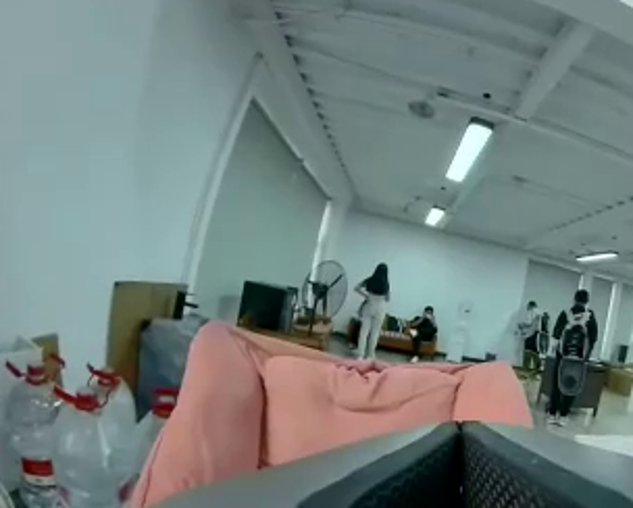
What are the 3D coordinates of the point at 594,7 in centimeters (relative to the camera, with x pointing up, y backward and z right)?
(115.5, -80.7, 105.9)

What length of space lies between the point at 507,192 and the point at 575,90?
2230 mm

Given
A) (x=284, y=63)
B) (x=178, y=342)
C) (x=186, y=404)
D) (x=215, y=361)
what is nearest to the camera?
(x=186, y=404)

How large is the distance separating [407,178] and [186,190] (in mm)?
3202

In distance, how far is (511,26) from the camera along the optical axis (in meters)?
1.413

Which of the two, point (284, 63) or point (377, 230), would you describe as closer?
point (284, 63)

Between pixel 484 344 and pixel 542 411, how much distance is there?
4.815ft

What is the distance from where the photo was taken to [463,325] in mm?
4383

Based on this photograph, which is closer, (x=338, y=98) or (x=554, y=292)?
(x=338, y=98)

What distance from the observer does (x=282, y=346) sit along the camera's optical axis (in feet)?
2.075

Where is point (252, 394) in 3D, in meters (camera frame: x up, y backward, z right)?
(-0.236, -0.549, -0.120)

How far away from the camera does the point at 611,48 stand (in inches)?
43.99

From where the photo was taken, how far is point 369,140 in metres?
3.770

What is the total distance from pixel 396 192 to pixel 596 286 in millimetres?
3625

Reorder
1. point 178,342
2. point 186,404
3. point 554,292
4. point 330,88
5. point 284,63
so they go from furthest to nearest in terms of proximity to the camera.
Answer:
point 554,292 → point 330,88 → point 284,63 → point 178,342 → point 186,404

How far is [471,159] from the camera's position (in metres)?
2.577

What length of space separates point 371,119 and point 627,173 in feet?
9.207

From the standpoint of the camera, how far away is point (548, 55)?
1370 mm

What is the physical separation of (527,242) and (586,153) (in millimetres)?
2603

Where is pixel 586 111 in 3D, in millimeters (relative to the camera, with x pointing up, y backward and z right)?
(1183, -1685, 1928)

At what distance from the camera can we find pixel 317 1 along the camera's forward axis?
1909 millimetres

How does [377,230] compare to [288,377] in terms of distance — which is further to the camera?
[377,230]

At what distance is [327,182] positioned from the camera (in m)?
4.953
